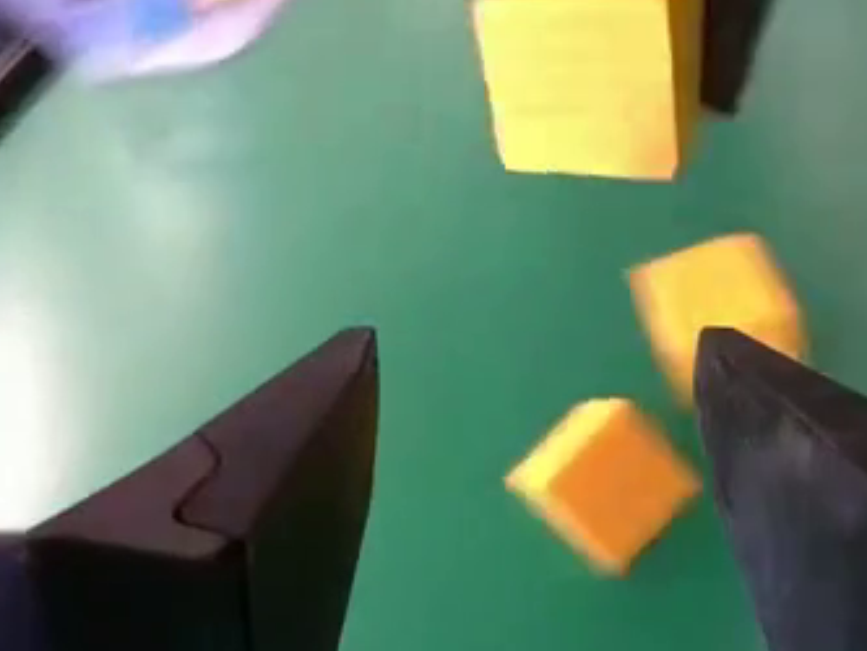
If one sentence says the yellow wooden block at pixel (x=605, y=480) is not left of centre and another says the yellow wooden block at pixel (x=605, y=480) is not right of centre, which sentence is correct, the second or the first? the first
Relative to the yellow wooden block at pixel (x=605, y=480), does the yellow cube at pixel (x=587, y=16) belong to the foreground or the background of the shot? the foreground
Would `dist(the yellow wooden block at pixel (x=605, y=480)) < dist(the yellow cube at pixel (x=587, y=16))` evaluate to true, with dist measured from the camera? no
